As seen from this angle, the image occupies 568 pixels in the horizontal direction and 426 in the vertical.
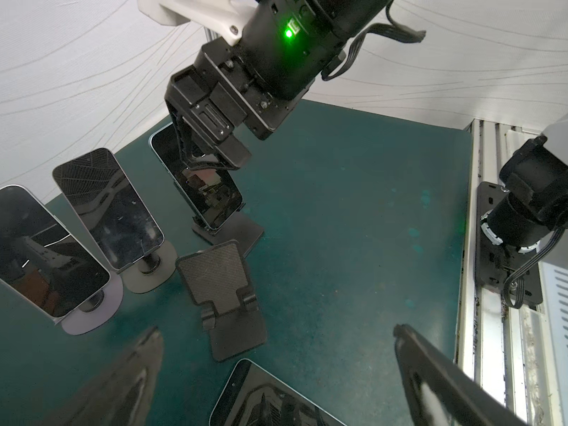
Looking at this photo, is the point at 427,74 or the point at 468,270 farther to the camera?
the point at 427,74

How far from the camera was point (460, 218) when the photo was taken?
404 millimetres

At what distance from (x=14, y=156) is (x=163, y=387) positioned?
1.533 ft

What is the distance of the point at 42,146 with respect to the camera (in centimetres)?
44.2

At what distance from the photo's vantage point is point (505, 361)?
28.7 centimetres

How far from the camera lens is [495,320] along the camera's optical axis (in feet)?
1.026

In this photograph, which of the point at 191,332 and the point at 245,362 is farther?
the point at 191,332

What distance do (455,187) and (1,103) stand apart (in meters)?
0.797

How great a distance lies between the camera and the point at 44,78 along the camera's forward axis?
411 mm

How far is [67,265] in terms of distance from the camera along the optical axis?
0.911 ft

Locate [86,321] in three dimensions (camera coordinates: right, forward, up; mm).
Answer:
(-275, 329, -142)

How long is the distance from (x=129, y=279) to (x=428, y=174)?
0.552 metres

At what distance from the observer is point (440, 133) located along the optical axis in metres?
0.536

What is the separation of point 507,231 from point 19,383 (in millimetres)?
662

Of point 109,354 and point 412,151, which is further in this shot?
point 412,151

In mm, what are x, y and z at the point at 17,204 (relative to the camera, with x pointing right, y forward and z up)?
(-278, 240, 8)

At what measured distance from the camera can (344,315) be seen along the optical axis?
323mm

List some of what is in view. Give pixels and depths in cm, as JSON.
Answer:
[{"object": "phone", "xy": [273, 398], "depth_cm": 27.1}]
